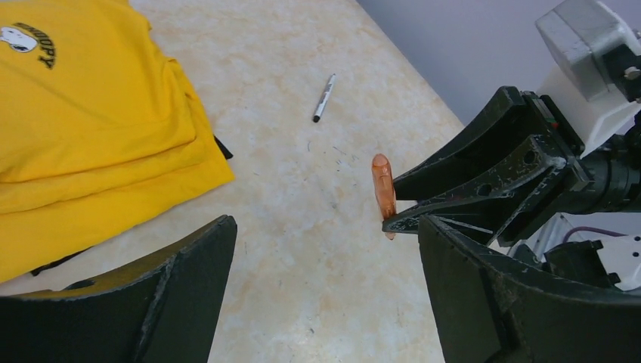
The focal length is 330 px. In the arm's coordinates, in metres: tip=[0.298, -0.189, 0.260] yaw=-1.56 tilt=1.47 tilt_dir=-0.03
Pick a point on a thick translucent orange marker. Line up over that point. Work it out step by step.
Thick translucent orange marker: pixel (381, 168)
Where the gripper would land: (228, 320)
Error right in the picture ≈ 0.049 m
Error up in the picture ≈ 0.059 m
Picture right, in the arm's axes = (cos(yaw), sin(yaw)) = (cos(-1.56), sin(-1.56)) = (0.011, -1.000)
Picture up, in the arm's axes = (-sin(yaw), cos(yaw)) = (1.000, 0.011)
Move = error right * picture right + error up * picture up = 0.049 * (0.011, -1.000) + 0.059 * (1.000, 0.011) = (0.060, -0.048) m
New position = tip + move = (0.298, -0.189) + (0.060, -0.048) = (0.358, -0.237) m
Distance to move = sqrt(0.060^2 + (-0.048)^2) = 0.077 m
Lined up before the move (within 0.02 m)? 0.077 >= 0.02, so no
